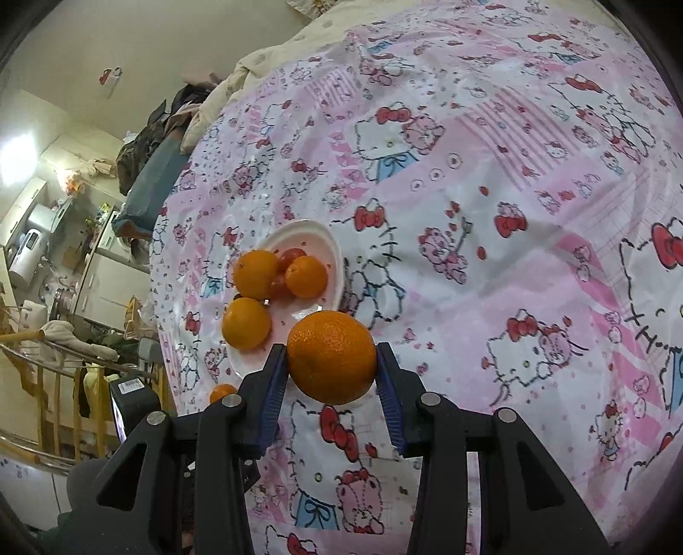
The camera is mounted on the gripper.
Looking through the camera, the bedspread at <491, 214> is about 0.176 metres away.
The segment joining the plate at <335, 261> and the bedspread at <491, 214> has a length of 0.149 metres.
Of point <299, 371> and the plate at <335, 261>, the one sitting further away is the plate at <335, 261>.
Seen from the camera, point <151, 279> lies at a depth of 0.489 metres.
